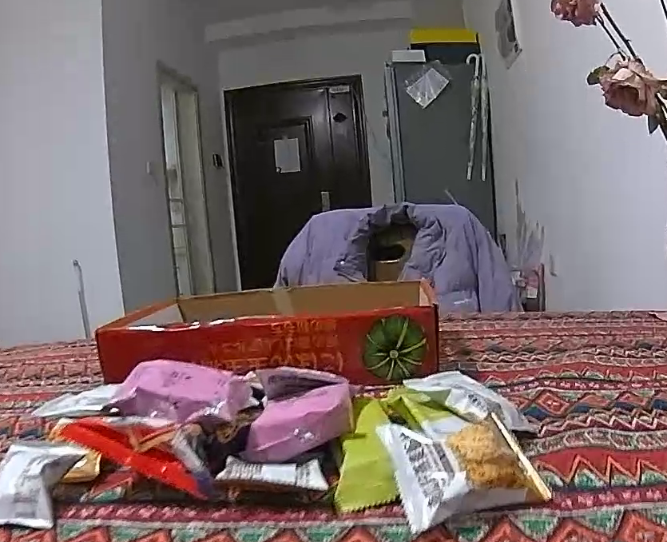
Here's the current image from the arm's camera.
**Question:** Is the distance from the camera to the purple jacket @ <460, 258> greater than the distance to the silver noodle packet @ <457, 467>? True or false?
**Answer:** true

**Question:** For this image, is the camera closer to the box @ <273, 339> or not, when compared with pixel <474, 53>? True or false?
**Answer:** true

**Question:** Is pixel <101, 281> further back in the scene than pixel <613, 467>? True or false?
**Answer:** true

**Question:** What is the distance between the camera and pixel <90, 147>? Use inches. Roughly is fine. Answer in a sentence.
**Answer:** It's about 116 inches away.

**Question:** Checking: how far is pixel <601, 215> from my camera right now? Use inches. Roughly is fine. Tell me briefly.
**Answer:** Roughly 59 inches.

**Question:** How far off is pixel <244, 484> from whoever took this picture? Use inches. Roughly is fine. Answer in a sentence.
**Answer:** I'd say 12 inches.

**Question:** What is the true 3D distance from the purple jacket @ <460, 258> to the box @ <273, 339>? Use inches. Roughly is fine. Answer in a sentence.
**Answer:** They're about 39 inches apart.

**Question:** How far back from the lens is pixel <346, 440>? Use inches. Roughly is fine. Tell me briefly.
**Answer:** 13 inches.

